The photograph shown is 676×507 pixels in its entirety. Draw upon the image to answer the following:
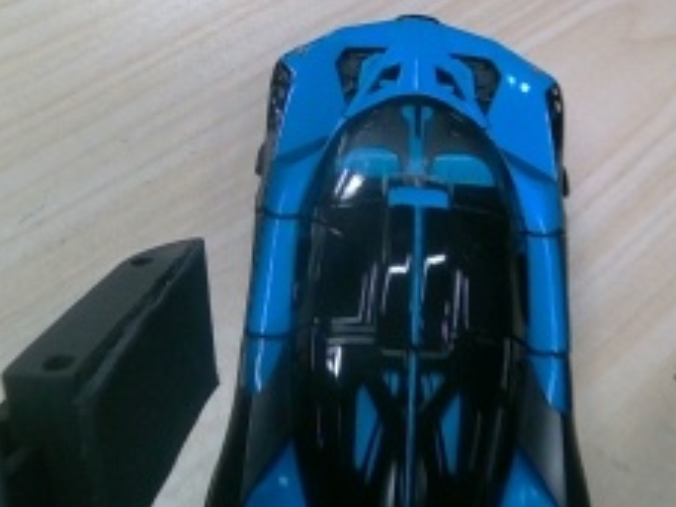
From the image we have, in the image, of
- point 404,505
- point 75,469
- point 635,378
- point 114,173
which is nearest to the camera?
point 75,469

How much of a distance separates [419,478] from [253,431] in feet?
0.096

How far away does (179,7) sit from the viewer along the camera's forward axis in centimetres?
18.4

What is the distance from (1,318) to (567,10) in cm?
17.0

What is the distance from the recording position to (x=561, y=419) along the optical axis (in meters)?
0.111

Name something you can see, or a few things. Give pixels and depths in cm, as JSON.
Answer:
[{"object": "car", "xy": [410, 324], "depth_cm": 11.3}]

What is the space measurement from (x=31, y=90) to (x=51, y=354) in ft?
0.427

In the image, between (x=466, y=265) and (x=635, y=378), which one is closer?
(x=466, y=265)

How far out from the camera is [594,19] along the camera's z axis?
0.182 m

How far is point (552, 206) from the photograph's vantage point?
0.124 meters

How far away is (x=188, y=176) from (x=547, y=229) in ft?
0.293

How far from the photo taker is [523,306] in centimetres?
11.7

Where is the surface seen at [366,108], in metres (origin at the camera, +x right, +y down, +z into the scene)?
(0.006, -0.029, 0.127)

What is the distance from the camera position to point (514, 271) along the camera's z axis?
118mm

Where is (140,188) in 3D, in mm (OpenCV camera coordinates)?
(-48, -16, 163)

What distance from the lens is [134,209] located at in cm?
16.1

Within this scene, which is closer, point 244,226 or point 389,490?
point 389,490

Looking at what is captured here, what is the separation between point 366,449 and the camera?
109 mm
